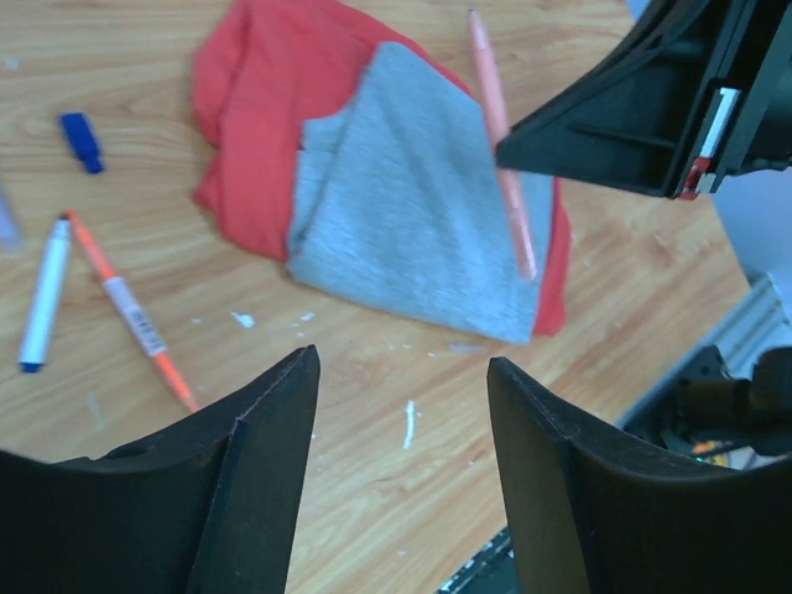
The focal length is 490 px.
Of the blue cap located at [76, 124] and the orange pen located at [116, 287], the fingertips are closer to the orange pen.
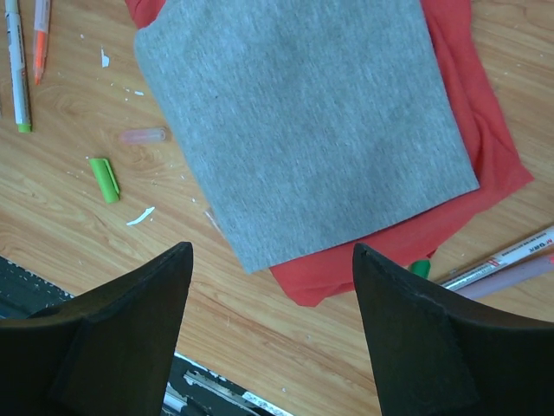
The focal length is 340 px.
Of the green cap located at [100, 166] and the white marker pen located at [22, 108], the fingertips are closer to the green cap.
